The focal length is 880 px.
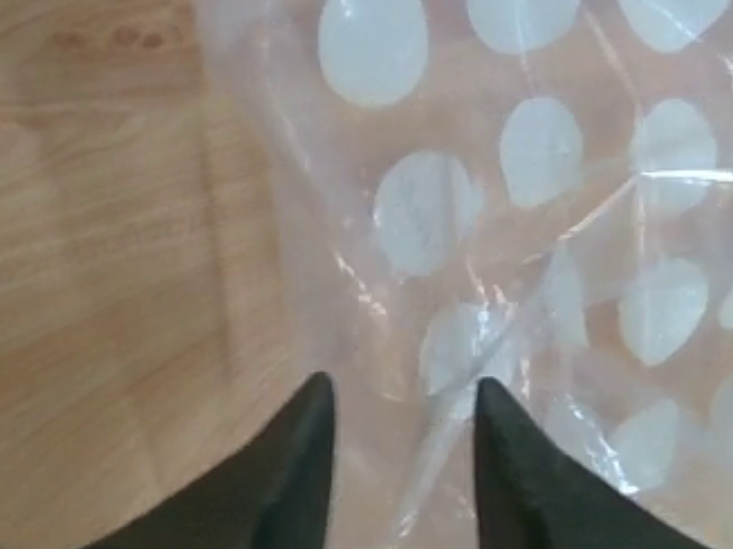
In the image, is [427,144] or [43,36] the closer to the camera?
[43,36]

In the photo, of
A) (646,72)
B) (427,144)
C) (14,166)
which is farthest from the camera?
(646,72)

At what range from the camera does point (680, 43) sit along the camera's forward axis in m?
0.252

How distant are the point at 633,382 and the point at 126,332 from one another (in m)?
0.146

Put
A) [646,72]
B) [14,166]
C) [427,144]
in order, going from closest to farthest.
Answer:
[14,166] → [427,144] → [646,72]

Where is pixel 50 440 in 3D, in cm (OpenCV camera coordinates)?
(-6.3, 3.3, 17.8)

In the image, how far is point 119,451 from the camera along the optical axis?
18.5 cm

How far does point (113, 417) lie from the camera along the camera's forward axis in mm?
184

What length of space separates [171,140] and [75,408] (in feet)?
0.193

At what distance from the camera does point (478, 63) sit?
219 mm

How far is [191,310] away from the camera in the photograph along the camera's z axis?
0.190m

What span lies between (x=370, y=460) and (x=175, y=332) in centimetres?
5.7

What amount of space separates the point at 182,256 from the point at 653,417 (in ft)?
0.494

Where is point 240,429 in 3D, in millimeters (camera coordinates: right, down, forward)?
(-28, 35, 197)

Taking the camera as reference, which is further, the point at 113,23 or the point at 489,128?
the point at 489,128

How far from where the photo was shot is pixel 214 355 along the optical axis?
7.60 inches

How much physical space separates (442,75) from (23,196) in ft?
0.329

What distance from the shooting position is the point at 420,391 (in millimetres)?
214

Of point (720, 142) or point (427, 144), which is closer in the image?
point (427, 144)

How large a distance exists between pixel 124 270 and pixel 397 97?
0.246ft

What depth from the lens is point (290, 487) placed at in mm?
96

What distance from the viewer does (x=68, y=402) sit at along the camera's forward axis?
0.179 metres

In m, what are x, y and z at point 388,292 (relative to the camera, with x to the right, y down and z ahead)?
(0.005, 0.004, 0.210)
